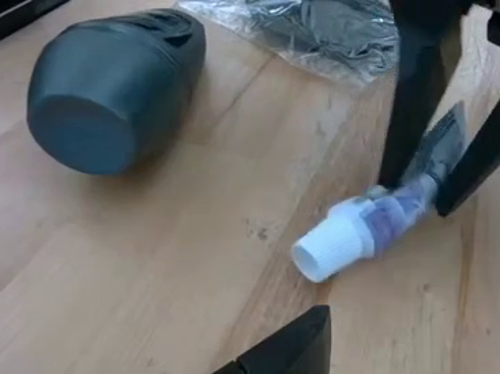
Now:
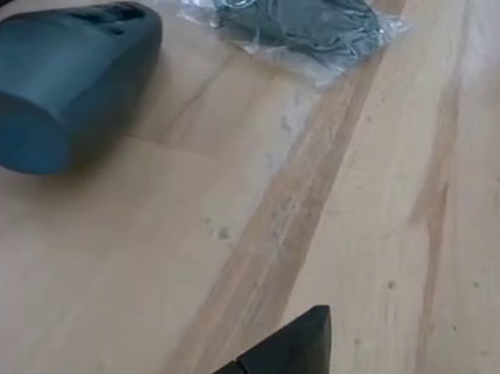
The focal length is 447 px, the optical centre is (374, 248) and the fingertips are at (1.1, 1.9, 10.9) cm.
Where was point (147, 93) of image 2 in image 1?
[194, 98]
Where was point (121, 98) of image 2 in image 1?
[179, 103]
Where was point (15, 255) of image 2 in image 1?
[73, 252]
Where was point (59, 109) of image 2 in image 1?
[128, 114]
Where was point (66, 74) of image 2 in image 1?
[131, 80]
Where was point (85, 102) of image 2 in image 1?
[151, 108]
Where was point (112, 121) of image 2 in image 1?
[170, 126]
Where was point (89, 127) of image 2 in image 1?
[148, 130]
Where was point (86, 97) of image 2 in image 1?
[153, 102]
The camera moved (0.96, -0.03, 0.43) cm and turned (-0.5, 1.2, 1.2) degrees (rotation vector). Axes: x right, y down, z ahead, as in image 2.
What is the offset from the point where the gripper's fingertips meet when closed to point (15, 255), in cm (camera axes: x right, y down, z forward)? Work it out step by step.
Match in image 1: (73, 252)
Lens distortion: small
With the camera's turn undone = (73, 252) rotated by (0.5, -1.2, -1.2) degrees = (59, 255)
Parallax in x = 59 - 15 = 44 px
Pixels from centre = 59 - 374 = -315 px
Depth = (focal length · move right - pixels from centre · move ahead) / parallax = (447 · 0.96 - (-315) · 0.43) / 44 = (429.12 - (-135.45)) / 44 = 564.57 / 44 = 12.8 cm
Right of the camera = (x - centre x) · depth / focal length = (15 - 374) · 12.8 / 447 = -10.3 cm
Down from the camera = (y - centre y) · depth / focal length = (255 - 248) · 12.8 / 447 = 0.2 cm
Offset = (right, down, depth) - fingertips = (-10.3, 0.2, 12.8) - (1.1, 1.9, 10.9) = (-11.4, -1.7, 1.9) cm
Would closing now pinch that exact spot? no
